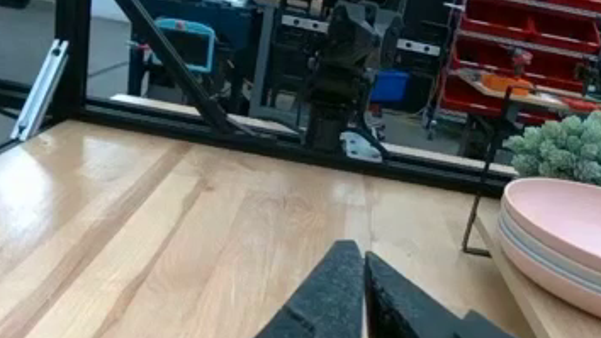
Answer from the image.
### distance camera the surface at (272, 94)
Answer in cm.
Roughly 299.1 cm.

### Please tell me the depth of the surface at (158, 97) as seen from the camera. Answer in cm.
Roughly 293.2 cm.

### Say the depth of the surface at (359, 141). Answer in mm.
Roughly 795 mm.

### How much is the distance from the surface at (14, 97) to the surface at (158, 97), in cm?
Roughly 223.4 cm.

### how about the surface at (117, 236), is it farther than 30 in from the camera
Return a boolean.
False

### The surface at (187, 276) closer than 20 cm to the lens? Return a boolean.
False

